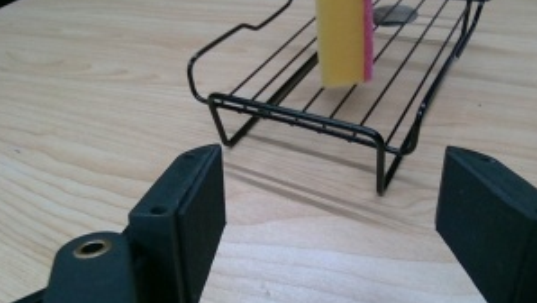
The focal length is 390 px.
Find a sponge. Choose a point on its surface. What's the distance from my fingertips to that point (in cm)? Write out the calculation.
Where the fingertips would meet: pixel (331, 183), depth: about 11.2 cm
Sponge: pixel (350, 8), depth: about 20.3 cm
Ahead = object depth - fingertip depth = 20.3 - 11.2 = 9.1 cm
Right of the fingertips: about 1.7 cm
Down from the fingertips: about -8.6 cm
Distance = sqrt(ahead^2 + right^2 + down^2) = sqrt(9.1^2 + 1.7^2 + (-8.6)^2) = 12.6 cm
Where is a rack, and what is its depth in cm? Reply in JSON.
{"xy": [426, 20], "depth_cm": 36.0}
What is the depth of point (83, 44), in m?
0.43
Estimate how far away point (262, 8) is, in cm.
43.5
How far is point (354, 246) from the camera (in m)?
0.20
